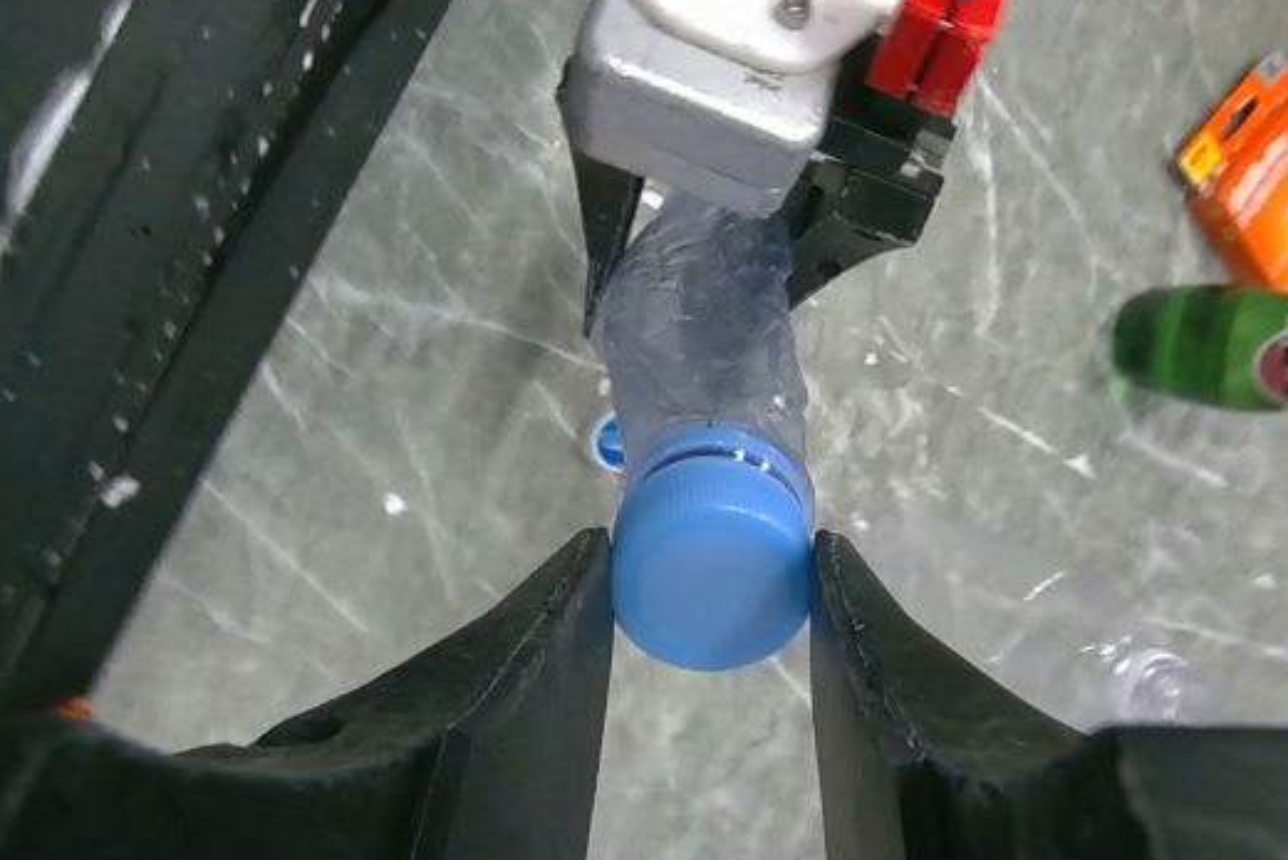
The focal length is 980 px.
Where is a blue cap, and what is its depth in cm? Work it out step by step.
Location: (712, 563)
Opposite edges: (712, 430), (712, 670)
Apparent span = 670 − 430 = 240 px
Actual span ≈ 3.8 cm
Depth = focal length × actual span / apparent span = 980 × 3.8 / 240 = 15.5 cm
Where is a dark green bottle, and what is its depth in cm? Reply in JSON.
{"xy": [1224, 348], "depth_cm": 49.9}
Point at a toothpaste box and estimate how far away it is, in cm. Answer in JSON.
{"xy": [1284, 199], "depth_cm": 57.8}
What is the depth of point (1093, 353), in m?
0.57
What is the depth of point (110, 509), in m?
0.39
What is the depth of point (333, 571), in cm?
42.0
